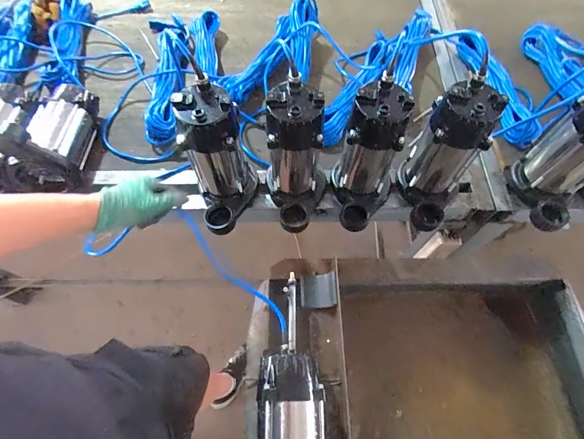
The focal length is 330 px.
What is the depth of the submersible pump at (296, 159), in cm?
58.5
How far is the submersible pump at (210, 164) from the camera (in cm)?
58.2
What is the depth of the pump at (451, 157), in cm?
57.6
